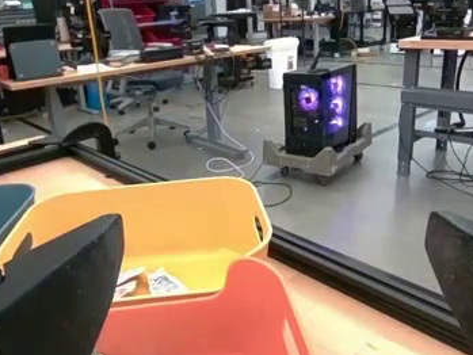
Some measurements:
**Tell me whether the jaws would still fall short of the yellow bin near (197, 225) once pushed 200 millimeters along their axis. (yes/no)**
yes

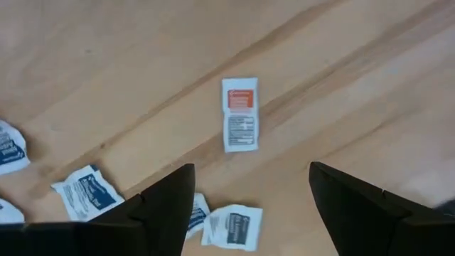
**Tell me whether the jaws would still fall short of the orange-red label near (240, 96) once pushed 200 millimeters along their axis. (yes/no)**
no

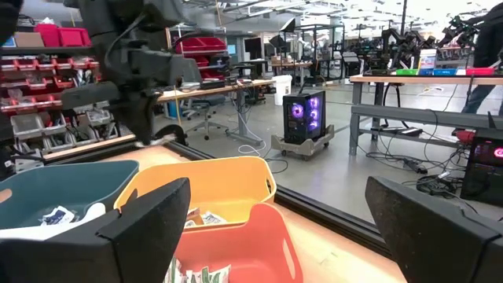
**Tell me whether the jaws would still fall short of the yellow bin near (233, 184) once pushed 100 millimeters along their axis. (yes/no)**
yes

